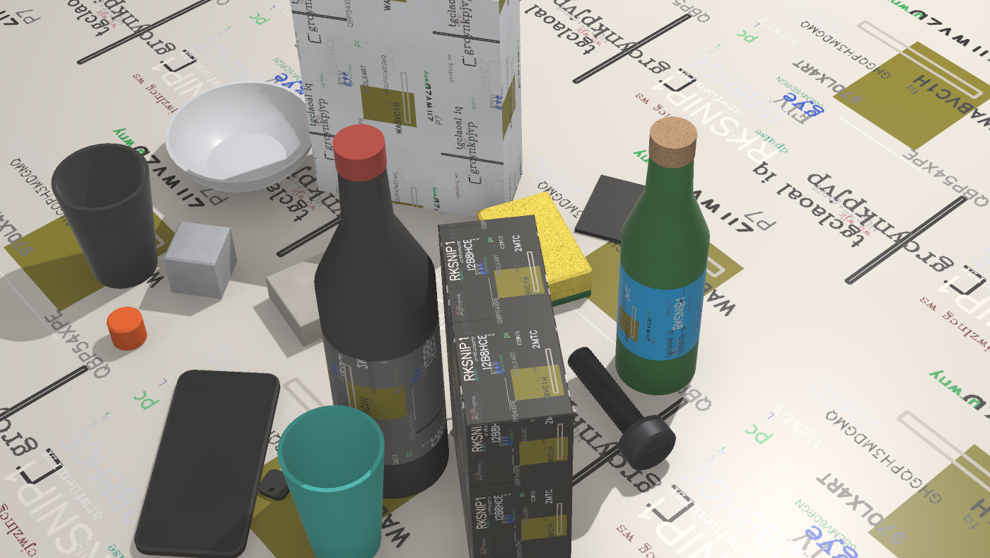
[request] does pixel <524, 486> sit closer to the lens than the bolt located at <636, 428> does
Yes or no?
[reply] yes
[request] Find the distance between the bottle located at <662, 268> and pixel <400, 297>. (Unit: cm)
[reply] 19.5 cm
[request] 200 cm — is the phone located at <208, 465> closer than that to the camera? Yes or no?
[reply] yes
[request] Compute the depth of the bottle located at <662, 268> in camera coordinates. (Unit: cm)
[reply] 106.5 cm
